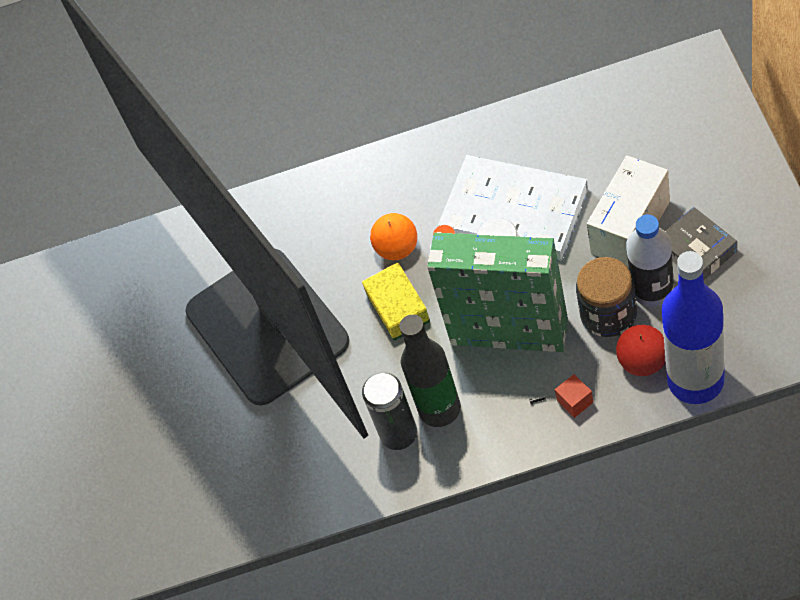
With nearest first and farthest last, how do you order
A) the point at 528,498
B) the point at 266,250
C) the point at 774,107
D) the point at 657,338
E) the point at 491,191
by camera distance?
the point at 266,250 < the point at 657,338 < the point at 491,191 < the point at 774,107 < the point at 528,498

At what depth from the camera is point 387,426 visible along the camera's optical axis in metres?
2.217

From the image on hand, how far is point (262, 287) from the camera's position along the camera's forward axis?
2.131m

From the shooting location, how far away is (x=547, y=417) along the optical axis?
2269mm

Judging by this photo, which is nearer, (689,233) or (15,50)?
(689,233)

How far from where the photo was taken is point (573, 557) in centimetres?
290.3

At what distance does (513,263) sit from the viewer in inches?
84.83

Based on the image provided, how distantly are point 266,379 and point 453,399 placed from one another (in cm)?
28.3

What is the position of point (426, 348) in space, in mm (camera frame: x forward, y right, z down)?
(2142, 34, 62)

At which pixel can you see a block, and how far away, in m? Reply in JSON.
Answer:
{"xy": [574, 395], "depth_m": 2.241}

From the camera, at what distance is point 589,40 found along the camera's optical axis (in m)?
3.472

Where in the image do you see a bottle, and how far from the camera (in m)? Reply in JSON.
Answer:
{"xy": [650, 261], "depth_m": 2.229}

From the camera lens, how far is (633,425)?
2.241 metres

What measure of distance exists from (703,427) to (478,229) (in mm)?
858

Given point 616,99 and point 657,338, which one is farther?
point 616,99

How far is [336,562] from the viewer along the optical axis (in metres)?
2.975

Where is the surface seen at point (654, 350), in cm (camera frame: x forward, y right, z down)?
(222.8, 33.8, 6.7)

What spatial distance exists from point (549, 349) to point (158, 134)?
613 mm

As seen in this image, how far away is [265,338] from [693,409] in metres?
0.613
